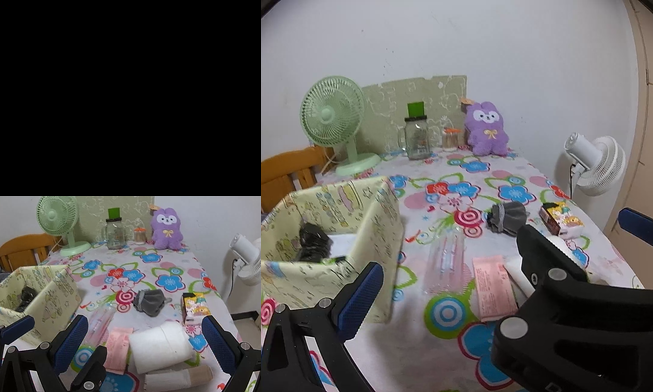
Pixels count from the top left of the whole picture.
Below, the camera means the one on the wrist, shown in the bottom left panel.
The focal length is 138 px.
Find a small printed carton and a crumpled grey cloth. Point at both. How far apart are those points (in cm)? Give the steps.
Small printed carton: at (194, 308), depth ≈ 24.6 cm
Crumpled grey cloth: at (151, 301), depth ≈ 25.7 cm
Offset in the image plane ≈ 8.4 cm
Depth offset = 25.7 - 24.6 = 1.1 cm
Total distance = √(offset in the image plane² + depth offset²) = √(8.4² + 1.1²) = 8.5 cm
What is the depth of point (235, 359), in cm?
5.4
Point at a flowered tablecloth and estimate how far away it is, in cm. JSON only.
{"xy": [168, 262], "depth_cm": 47.2}
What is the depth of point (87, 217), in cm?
66.1
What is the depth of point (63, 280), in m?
0.232
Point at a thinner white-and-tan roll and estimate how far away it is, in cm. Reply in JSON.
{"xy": [179, 377], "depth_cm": 14.2}
